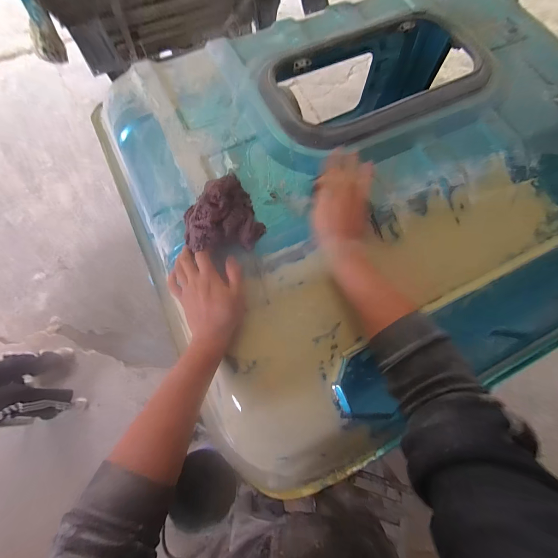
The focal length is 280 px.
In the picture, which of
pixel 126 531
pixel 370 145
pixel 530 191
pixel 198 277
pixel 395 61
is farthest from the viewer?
pixel 395 61

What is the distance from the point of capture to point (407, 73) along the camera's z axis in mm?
1123

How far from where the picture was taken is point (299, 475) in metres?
0.47

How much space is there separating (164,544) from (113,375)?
5.184 feet

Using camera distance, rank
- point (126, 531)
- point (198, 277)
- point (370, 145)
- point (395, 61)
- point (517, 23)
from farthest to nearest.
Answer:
point (395, 61)
point (517, 23)
point (370, 145)
point (198, 277)
point (126, 531)

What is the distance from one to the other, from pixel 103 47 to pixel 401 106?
1678 mm

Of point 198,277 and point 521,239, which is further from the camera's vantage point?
point 521,239

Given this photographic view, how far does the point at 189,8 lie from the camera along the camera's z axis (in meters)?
2.08

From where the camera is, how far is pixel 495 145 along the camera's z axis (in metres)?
0.56

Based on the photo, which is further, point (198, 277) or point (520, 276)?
point (520, 276)

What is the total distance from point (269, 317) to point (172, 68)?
60.2 cm

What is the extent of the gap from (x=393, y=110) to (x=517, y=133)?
0.27m

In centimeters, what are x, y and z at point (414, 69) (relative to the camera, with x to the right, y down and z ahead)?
(54.0, -83.5, 110.9)

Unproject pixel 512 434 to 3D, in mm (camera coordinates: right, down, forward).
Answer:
(227, 152, 271)

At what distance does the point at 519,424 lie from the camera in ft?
0.89

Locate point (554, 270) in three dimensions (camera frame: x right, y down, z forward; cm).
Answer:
(56.4, -1.7, 56.9)

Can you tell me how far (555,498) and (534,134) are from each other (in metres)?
0.69

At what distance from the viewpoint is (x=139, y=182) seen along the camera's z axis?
57.9 centimetres

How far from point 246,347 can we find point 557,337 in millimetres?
647

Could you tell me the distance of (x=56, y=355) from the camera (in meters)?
2.15

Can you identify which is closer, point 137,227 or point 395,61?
point 137,227

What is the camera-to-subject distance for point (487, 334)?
547 mm

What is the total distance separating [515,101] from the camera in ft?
2.04
